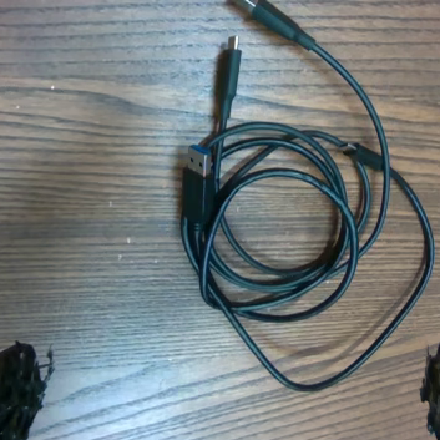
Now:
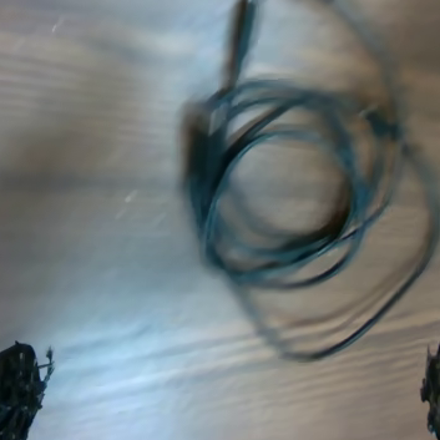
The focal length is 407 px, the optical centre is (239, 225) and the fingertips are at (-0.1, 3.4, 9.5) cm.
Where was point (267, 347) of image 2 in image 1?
[270, 379]
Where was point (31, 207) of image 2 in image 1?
[34, 254]
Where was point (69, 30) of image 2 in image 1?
[67, 86]
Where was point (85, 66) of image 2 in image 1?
[82, 119]
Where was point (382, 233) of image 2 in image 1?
[374, 261]
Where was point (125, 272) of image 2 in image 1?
[126, 313]
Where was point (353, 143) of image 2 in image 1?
[340, 176]
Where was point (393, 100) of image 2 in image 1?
[377, 130]
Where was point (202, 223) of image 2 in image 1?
[200, 261]
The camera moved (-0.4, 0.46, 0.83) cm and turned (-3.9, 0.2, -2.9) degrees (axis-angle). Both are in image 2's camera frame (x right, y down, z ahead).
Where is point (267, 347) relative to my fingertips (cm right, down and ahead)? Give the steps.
In image 1: (270, 379)
Lens distortion: small
Without the rotation = (270, 379) rotated by (3.9, -0.2, 2.9) degrees = (261, 349)
Disparity in x = 261 − 267 = -6 px, too small to triangulate
Depth ≈ 27.0 cm
Right of the camera = (x − centre x) × depth ÷ focal length = (267 − 239) × 27.0 ÷ 407 = 1.9 cm
Down from the camera = (y − centre y) × depth ÷ focal length = (347 − 225) × 27.0 ÷ 407 = 8.1 cm
Offset = (right, down, depth) − fingertips = (1.9, 8.1, 27.0) − (-0.1, 3.4, 9.5) = (2.0, 4.7, 17.5) cm
Would the fingertips close on that exact spot? no
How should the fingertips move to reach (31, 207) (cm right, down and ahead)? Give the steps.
In image 1: (34, 254)
Lens distortion: small
Without the rotation = (34, 254) rotated by (3.9, -0.2, 2.9) degrees = (32, 216)
Disparity in y = 216 − 207 = 9 px, too small to triangulate
Depth ≈ 20.8 cm
Right of the camera = (x − centre x) × depth ÷ focal length = (31 − 239) × 20.8 ÷ 407 = -10.6 cm
Down from the camera = (y − centre y) × depth ÷ focal length = (207 − 225) × 20.8 ÷ 407 = -0.9 cm
Offset = (right, down, depth) − fingertips = (-10.6, -0.9, 20.8) − (-0.1, 3.4, 9.5) = (-10.5, -4.3, 11.3) cm
Would the fingertips close on that exact spot? no
